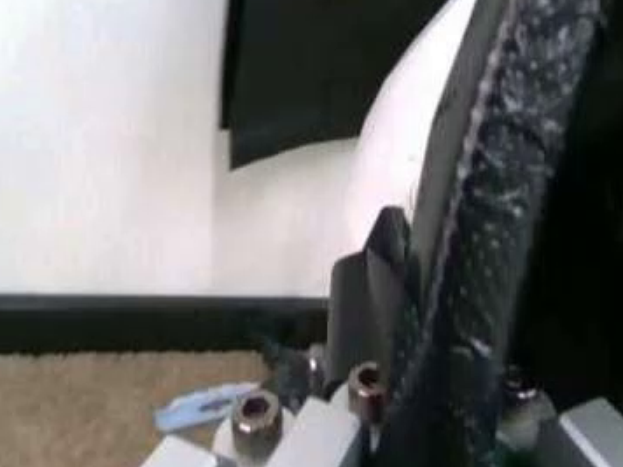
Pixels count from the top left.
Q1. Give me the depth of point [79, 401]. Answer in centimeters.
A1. Somewhere near 50.4 centimeters.

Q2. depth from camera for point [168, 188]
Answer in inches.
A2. About 18.4 inches.

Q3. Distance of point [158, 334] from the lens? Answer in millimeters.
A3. I'd estimate 540 millimeters.

